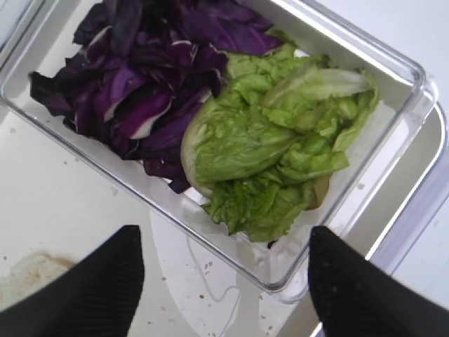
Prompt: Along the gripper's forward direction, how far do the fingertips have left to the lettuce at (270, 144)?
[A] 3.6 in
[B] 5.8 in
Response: A

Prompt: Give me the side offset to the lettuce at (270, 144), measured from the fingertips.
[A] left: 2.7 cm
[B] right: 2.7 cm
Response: B

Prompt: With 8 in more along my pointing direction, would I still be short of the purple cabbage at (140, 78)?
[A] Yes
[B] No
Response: B

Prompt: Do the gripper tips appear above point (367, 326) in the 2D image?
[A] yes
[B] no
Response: A

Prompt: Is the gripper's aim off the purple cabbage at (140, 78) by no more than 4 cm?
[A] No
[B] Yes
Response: A

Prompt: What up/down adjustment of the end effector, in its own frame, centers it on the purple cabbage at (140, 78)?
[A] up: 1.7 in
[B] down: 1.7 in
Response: A

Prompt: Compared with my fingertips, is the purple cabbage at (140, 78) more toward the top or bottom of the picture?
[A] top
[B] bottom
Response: A

